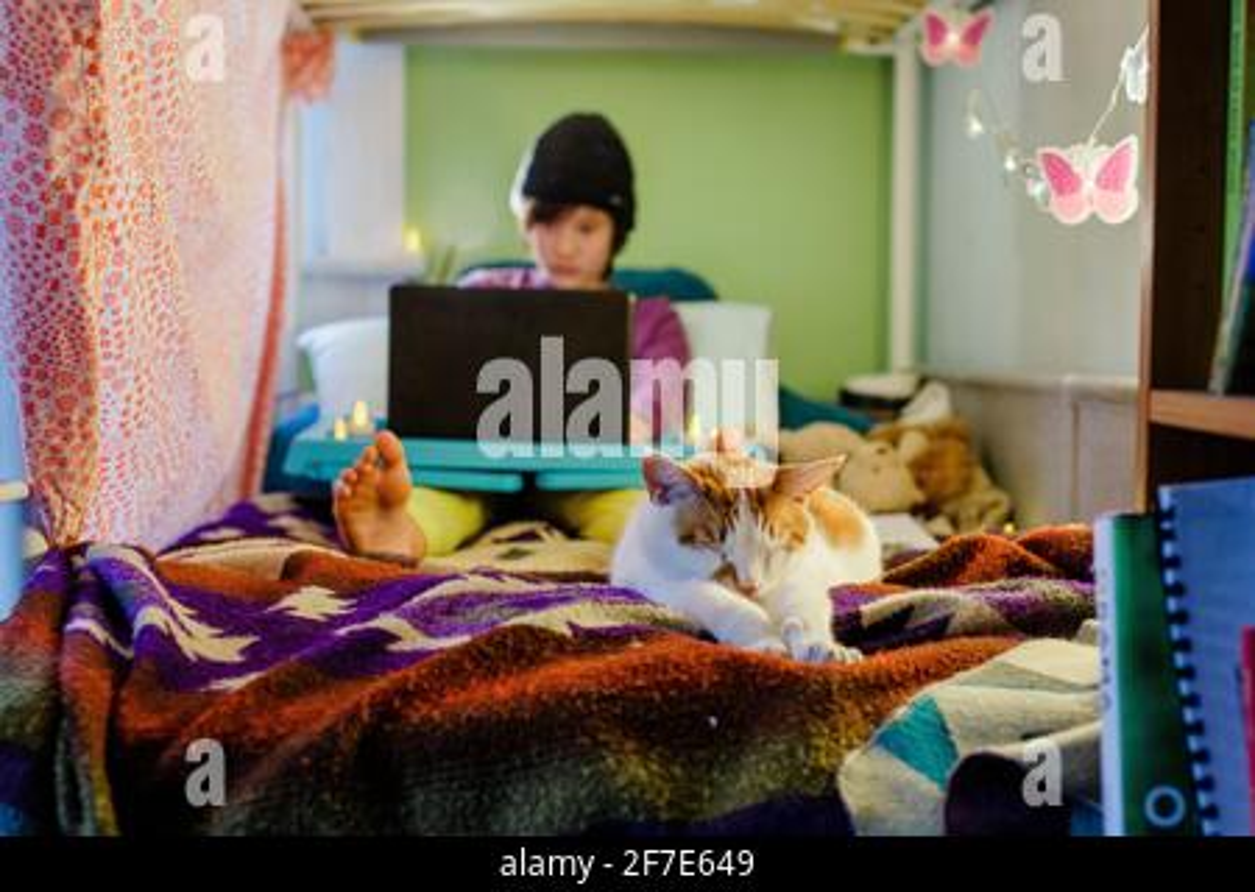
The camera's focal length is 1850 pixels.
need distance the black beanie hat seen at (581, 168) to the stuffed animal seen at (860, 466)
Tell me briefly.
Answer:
Somewhere around 60 cm.
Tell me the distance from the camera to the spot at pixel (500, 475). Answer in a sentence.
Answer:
It's 227 cm away.
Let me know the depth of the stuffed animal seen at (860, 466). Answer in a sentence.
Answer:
It's roughly 267 cm from the lens.
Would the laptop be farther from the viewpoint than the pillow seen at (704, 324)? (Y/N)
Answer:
N
